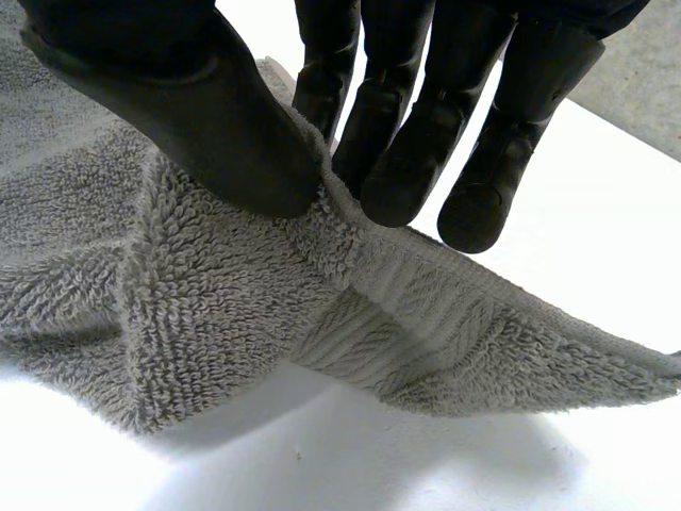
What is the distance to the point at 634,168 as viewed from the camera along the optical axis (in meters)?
0.490

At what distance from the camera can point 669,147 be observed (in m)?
0.557

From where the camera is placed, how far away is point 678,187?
480 millimetres

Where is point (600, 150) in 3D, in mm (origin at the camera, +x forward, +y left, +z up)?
(503, -320, 123)

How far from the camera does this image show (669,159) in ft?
1.752

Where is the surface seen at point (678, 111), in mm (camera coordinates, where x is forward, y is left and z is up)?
(540, -444, 183)

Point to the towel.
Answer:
(214, 299)

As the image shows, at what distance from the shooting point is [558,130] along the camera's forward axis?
0.511m

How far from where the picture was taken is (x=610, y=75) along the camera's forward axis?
22.92 inches

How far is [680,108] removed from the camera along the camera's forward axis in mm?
538

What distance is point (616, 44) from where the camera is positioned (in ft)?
1.864
